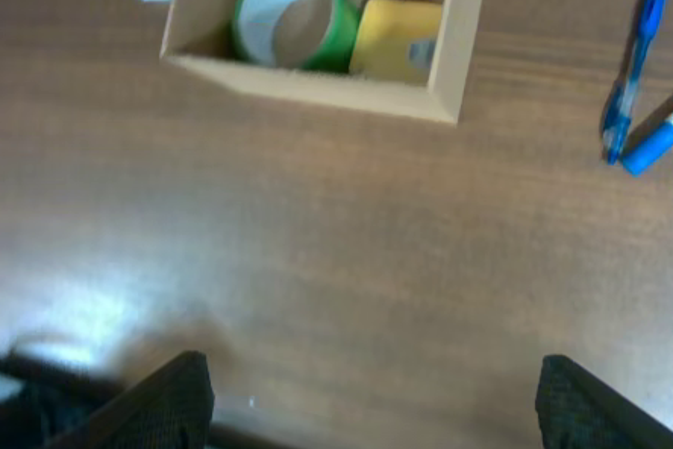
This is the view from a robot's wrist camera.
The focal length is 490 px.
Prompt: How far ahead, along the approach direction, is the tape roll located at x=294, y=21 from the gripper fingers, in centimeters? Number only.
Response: 36.3

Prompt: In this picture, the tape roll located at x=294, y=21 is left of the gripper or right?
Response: left

